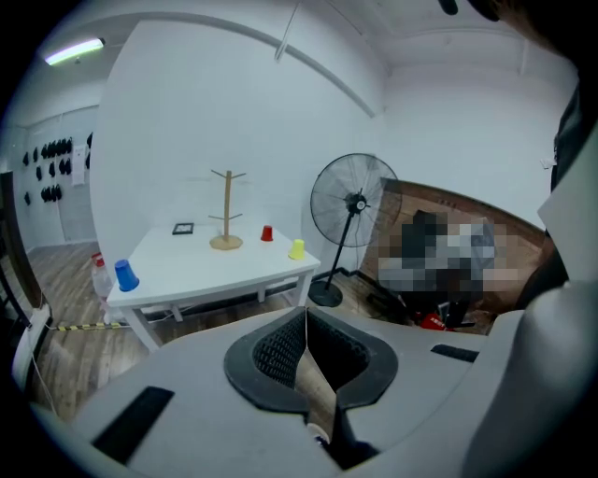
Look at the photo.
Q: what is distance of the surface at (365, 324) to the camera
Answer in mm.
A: 75 mm
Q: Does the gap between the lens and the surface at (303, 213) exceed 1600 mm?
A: no
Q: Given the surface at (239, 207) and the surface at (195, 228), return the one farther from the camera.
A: the surface at (239, 207)
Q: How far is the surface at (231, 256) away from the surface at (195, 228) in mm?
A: 409 mm
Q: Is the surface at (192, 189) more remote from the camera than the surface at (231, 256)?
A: yes
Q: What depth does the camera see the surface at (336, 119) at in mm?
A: 1063 mm
